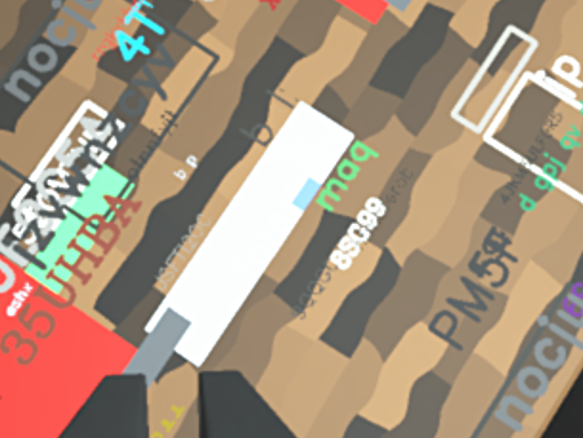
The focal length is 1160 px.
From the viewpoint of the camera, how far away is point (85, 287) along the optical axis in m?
0.332

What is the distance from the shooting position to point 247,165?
0.342m

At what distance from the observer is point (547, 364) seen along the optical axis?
339mm

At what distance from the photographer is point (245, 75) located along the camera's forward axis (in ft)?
1.139

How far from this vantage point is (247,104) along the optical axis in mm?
346
